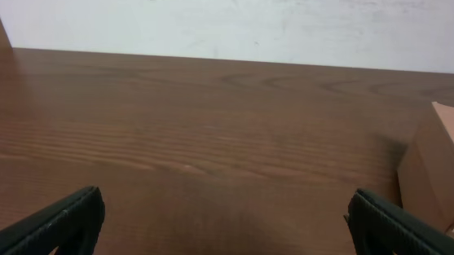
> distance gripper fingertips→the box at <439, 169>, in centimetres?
Straight-line range from the fingertips to the box at <439, 169>: 22.6 centimetres.
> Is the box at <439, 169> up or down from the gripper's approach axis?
In gripper coordinates, the vertical direction toward the box at <439, 169> is down.
